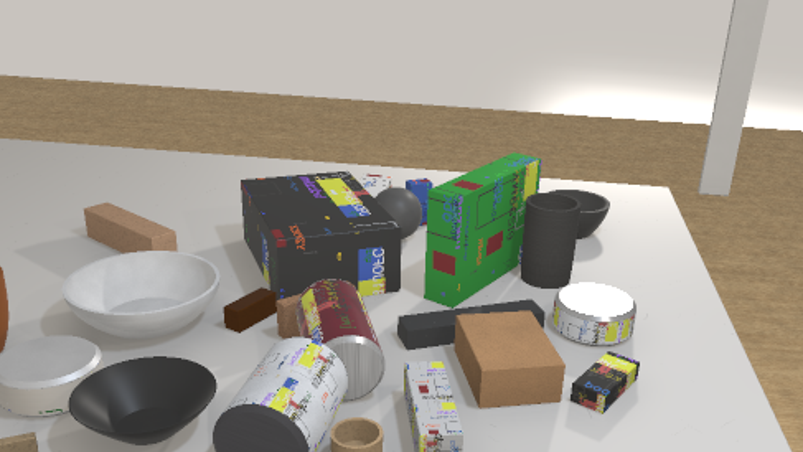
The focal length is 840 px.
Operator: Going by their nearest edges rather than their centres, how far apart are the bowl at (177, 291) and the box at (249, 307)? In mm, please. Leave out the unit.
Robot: 13
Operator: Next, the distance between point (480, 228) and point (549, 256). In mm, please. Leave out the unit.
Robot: 92
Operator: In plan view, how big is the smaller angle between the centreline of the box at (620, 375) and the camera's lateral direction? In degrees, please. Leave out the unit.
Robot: 52
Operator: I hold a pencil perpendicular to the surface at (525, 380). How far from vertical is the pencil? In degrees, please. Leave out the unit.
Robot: 90
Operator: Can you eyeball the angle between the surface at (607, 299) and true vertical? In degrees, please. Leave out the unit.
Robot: 90
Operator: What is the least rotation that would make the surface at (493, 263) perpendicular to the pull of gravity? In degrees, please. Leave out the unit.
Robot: 90
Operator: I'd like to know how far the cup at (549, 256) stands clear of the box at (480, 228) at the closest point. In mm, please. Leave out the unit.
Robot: 11
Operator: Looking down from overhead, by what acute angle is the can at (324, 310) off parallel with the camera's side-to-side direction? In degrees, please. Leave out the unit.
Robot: 78
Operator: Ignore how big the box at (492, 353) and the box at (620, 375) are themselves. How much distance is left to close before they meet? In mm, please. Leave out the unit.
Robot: 9
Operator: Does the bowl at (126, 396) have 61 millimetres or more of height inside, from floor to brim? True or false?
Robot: false
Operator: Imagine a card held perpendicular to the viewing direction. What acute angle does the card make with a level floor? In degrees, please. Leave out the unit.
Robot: 68
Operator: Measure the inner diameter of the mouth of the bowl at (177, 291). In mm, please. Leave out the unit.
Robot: 140
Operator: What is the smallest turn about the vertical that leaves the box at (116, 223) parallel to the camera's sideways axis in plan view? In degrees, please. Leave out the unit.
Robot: 40
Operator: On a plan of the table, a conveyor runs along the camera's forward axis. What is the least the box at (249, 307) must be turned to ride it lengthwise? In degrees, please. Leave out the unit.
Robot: 33
